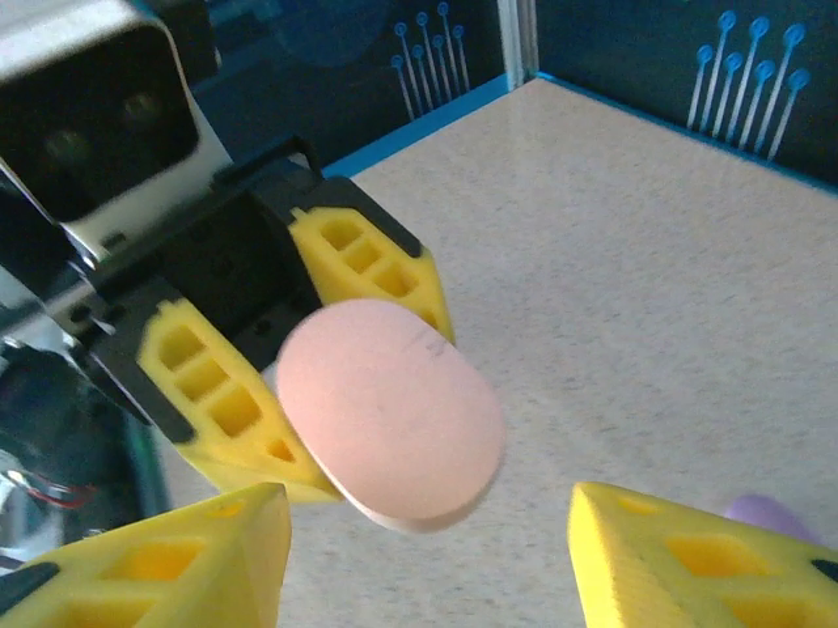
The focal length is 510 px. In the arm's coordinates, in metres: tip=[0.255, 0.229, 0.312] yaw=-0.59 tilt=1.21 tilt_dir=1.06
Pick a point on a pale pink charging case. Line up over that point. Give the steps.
Pale pink charging case: pixel (388, 406)
Where the gripper would land: (437, 527)
Gap right in the picture ≈ -0.009 m
Gap up in the picture ≈ 0.024 m
Picture right, in the arm's axes = (cos(yaw), sin(yaw)) = (cos(-0.59), sin(-0.59)) = (0.831, -0.556)
Picture up, in the arm's axes = (-sin(yaw), cos(yaw)) = (0.556, 0.831)
Move = gap right · picture right + gap up · picture up = -0.009 · (0.831, -0.556) + 0.024 · (0.556, 0.831) = (0.006, 0.025) m
Target = tip + move = (0.255, 0.229) + (0.006, 0.025) = (0.261, 0.254) m
Distance to move = √(0.006² + 0.025²) = 0.026 m
Lined up already (within 0.02 m)? 0.026 ≥ 0.02, so no
